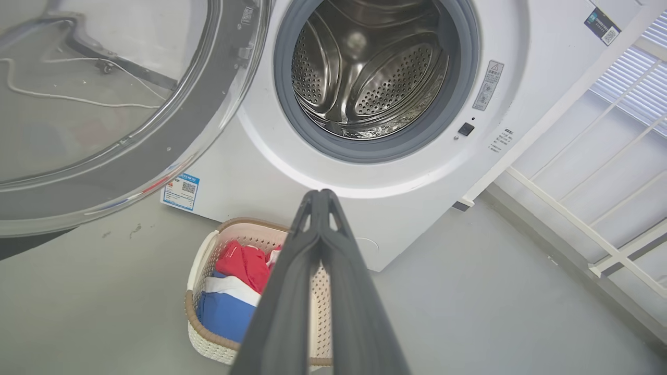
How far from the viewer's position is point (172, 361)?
1.386 feet

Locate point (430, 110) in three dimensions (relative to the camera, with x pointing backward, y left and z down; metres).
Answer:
(-0.495, -0.193, -0.138)

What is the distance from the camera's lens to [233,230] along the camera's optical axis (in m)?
0.51

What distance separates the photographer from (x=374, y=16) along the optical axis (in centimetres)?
68.5

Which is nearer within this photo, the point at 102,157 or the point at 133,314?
the point at 102,157

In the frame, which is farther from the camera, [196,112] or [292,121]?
[292,121]

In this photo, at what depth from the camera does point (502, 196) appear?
6.070ft

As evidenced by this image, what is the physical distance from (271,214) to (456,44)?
49.8 cm

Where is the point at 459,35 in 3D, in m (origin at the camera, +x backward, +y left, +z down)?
(-0.389, -0.200, -0.228)

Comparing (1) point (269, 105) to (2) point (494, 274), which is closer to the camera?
(1) point (269, 105)

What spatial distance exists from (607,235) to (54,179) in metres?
2.51

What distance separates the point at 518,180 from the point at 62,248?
232.5 centimetres

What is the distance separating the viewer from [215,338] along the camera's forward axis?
0.34 meters

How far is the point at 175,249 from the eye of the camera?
0.56 meters

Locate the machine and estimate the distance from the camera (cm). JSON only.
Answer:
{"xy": [416, 209], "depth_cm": 58.8}

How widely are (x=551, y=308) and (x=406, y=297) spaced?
84.5cm

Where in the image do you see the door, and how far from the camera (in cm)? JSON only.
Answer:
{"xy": [172, 130], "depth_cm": 29.3}

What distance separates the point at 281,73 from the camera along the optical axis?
0.44m

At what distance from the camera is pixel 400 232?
0.64 meters

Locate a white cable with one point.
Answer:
[62, 97]
